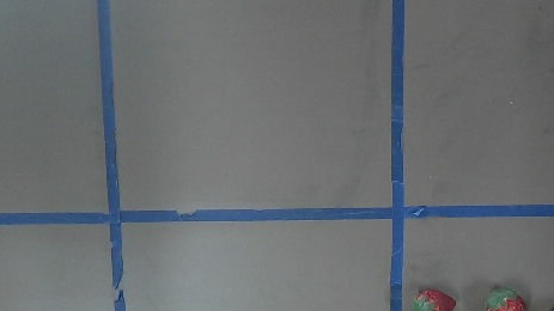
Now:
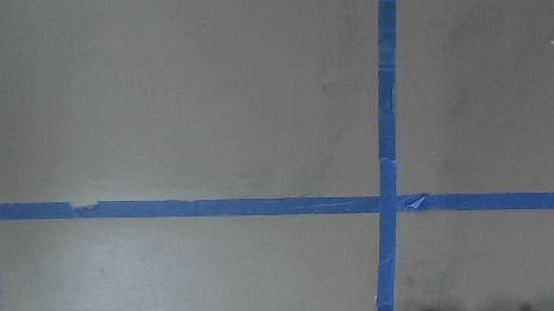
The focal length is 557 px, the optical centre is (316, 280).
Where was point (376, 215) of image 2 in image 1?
[390, 221]
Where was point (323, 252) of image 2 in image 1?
[352, 246]
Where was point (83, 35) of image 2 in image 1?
[191, 97]
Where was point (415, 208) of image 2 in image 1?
[417, 216]
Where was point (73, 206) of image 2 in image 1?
[178, 213]
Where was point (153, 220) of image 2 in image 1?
[234, 223]
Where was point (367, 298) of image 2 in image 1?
[383, 279]
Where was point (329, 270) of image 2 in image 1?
[356, 259]
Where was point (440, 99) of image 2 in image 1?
[434, 141]
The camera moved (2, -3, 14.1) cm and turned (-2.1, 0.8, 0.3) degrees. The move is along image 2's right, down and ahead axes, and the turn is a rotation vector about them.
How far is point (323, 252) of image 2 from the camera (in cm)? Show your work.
Same point in image 1: (352, 246)
Lens distortion: small
With the camera's turn undone = (352, 246) rotated by (2.1, -0.8, -0.3) degrees = (344, 225)
Shift in y = 225 - 252 = -27 px
Pixels from centre = 225 - 280 = -55 px
Depth = (focal length * move down - pixels from centre * move ahead) / shift = (557 * (-3) - (-55) * 14.1) / (-27) = (-1671 - (-775.5)) / (-27) = -895.5 / (-27) = 33.2 cm
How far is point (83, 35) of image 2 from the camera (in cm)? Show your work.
Same point in image 1: (191, 97)
Lens distortion: small
With the camera's turn undone = (191, 97) rotated by (2.1, -0.8, -0.3) degrees = (180, 74)
Shift in x = 180 - 83 = 97 px
Pixels from centre = 180 - 316 = -136 px
Depth = (focal length * move right - pixels from centre * move ahead) / shift = (557 * 2 - (-136) * 14.1) / 97 = (1114 - (-1917.6)) / 97 = 3031.6 / 97 = 31.3 cm
